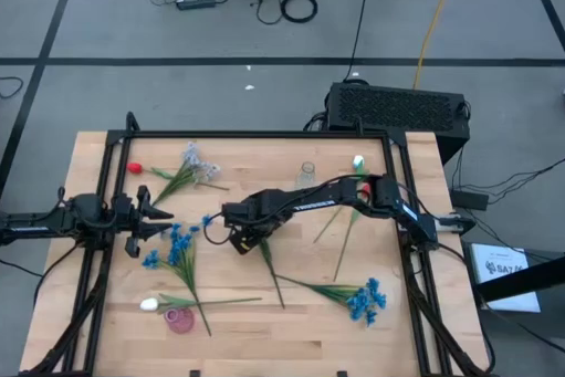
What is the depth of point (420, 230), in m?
0.873
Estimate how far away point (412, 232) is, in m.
0.887
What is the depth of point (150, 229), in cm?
85.3
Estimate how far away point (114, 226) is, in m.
0.855
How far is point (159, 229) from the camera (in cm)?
86.5
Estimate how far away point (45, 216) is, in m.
0.871
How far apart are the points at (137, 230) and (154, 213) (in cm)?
6.1
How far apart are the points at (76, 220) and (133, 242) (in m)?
0.149
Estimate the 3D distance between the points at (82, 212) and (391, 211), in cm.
67.0
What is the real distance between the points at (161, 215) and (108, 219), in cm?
12.5
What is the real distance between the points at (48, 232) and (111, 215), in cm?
20.4
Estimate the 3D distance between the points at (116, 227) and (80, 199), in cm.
11.0
